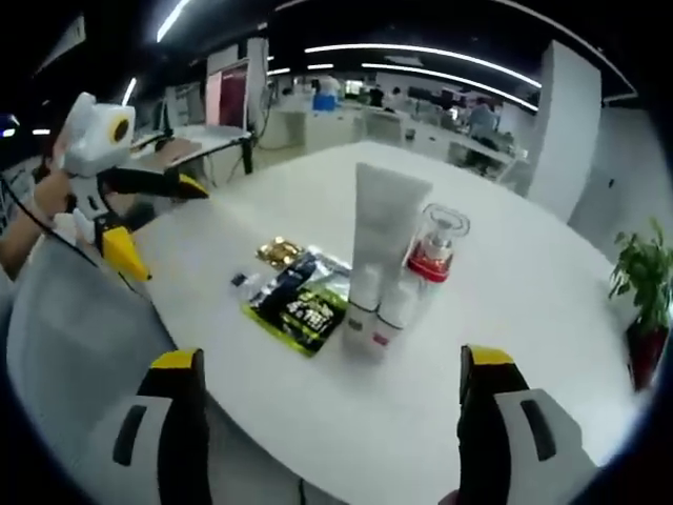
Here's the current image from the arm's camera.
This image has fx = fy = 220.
Input: What's the camera's distance to point (313, 136)? Round it.
Output: about 2.7 m
Input: What's the camera's distance to point (500, 147)? Round it.
Output: about 2.1 m
Input: What's the camera's distance to point (451, 103)? Round it.
Output: about 3.4 m
Input: What's the camera's distance to point (187, 110)? Round it.
Output: about 3.4 m
Input: How much farther from the camera is point (159, 306) than point (500, 356)? Round it.
Output: about 0.2 m
Input: distance point (500, 147) and point (187, 110)
Round it.
Output: about 5.8 m
Input: I'm wondering how far point (500, 356) is from point (451, 103). Round it.
Output: about 5.3 m
